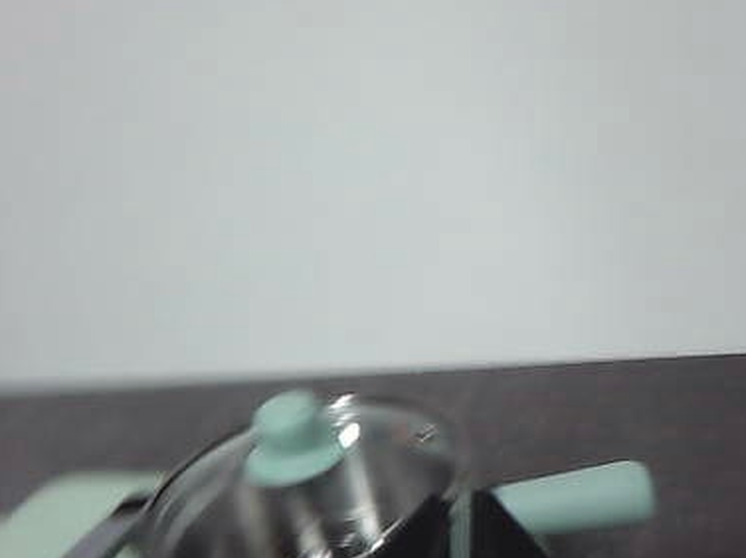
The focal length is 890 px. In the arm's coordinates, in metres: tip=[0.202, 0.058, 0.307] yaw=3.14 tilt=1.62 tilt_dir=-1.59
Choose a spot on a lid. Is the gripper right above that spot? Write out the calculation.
Lid: pixel (274, 519)
Going straight down, the gripper lands: below the picture
Error right in the picture ≈ -0.126 m
Error up in the picture ≈ 0.300 m
Picture right, in the arm's axes = (cos(yaw), sin(yaw)) = (cos(3.14), sin(3.14)) = (-1.000, 0.002)
Picture up, in the arm's axes = (-sin(yaw), cos(yaw)) = (-0.002, -1.000)
Move = error right × picture right + error up × picture up = -0.126 × (-1.000, 0.002) + 0.300 × (-0.002, -1.000) = (0.125, -0.300) m
New position = tip + move = (0.202, 0.058) + (0.125, -0.300) = (0.327, -0.242) m
Length of the move = √(0.125² + (-0.300)²) = 0.325 m
Lined up (within 0.02 m)? 0.325 ≥ 0.02, so no
